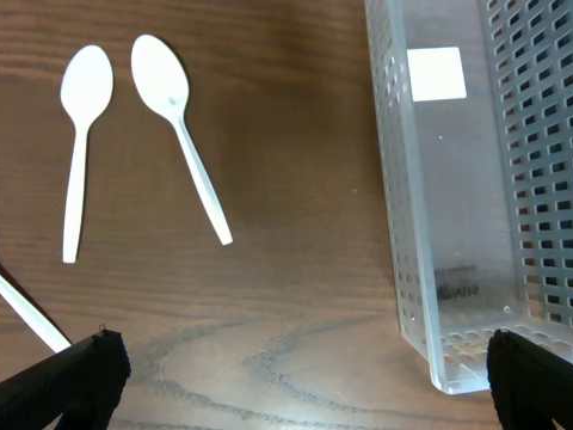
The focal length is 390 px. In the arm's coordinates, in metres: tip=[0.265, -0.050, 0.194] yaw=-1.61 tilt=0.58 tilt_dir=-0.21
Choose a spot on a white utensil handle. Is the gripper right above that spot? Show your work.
White utensil handle: at (75, 191)
Spot straight below the gripper: (271, 288)
Error right in the image: about -0.150 m
Error up in the image: about 0.072 m
Image right, in the arm's axes = (cos(yaw), sin(yaw)) = (cos(-1.61), sin(-1.61)) = (-0.039, -0.999)
Image up, in the arm's axes = (-sin(yaw), cos(yaw)) = (0.999, -0.039)
Move = error right * image right + error up * image up = -0.150 * (-0.039, -0.999) + 0.072 * (0.999, -0.039) = (0.078, 0.147) m
New position = tip + move = (0.265, -0.050) + (0.078, 0.147) = (0.343, 0.097) m
Length of the move = sqrt(0.078^2 + 0.147^2) = 0.166 m
Lined up (within 0.02 m)? 0.166 >= 0.02, so no
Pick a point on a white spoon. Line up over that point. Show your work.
White spoon: at (160, 78)
Spot straight below the gripper: (271, 288)
Error right in the image: about -0.090 m
Error up in the image: about 0.163 m
Image right, in the arm's axes = (cos(yaw), sin(yaw)) = (cos(-1.61), sin(-1.61)) = (-0.039, -0.999)
Image up, in the arm's axes = (-sin(yaw), cos(yaw)) = (0.999, -0.039)
Move = error right * image right + error up * image up = -0.090 * (-0.039, -0.999) + 0.163 * (0.999, -0.039) = (0.166, 0.084) m
New position = tip + move = (0.265, -0.050) + (0.166, 0.084) = (0.431, 0.034) m
Length of the move = sqrt(0.166^2 + 0.084^2) = 0.186 m
Lined up already (within 0.02 m)? 0.186 >= 0.02, so no
